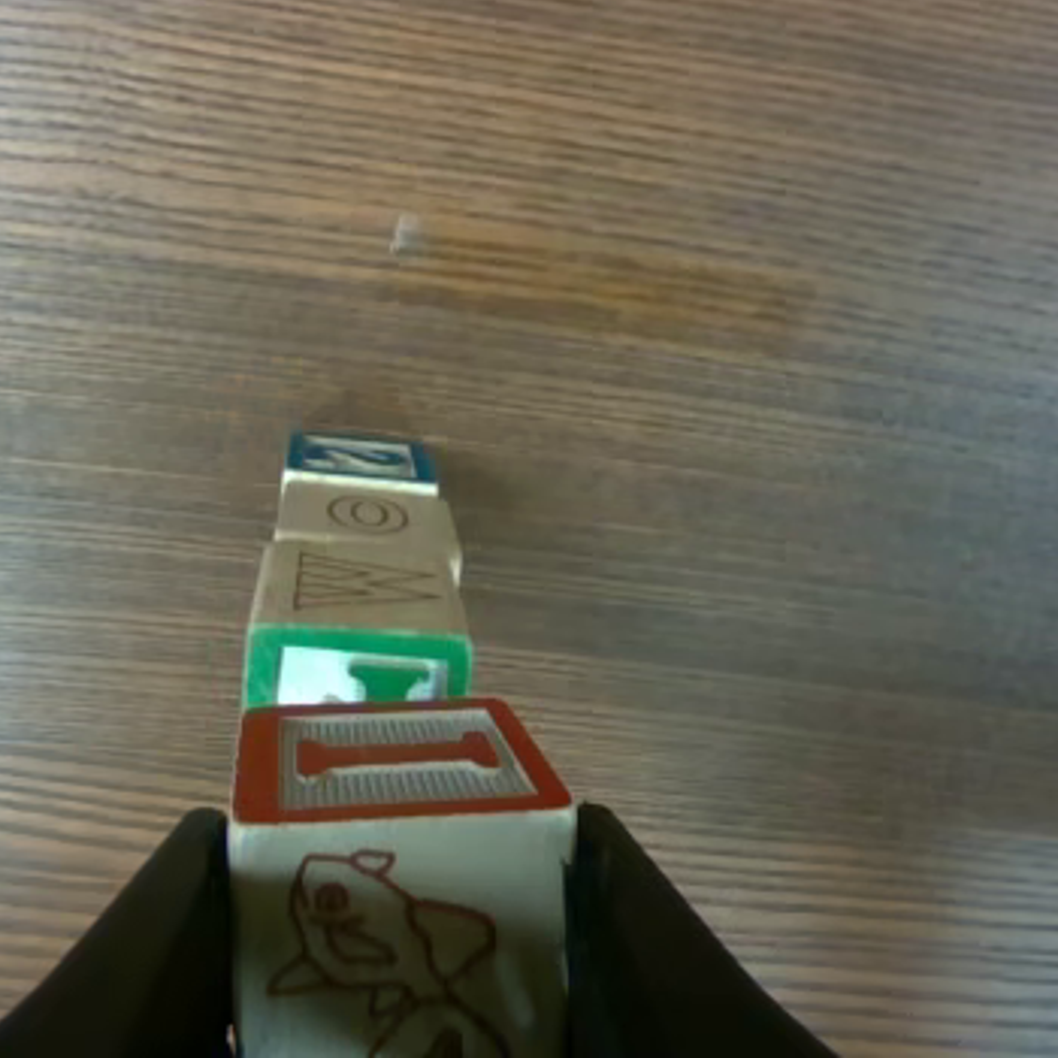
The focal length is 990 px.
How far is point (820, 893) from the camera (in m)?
0.259
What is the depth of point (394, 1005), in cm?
8.4
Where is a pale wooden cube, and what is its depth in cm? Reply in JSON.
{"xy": [403, 805], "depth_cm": 8.5}
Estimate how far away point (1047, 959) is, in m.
0.271
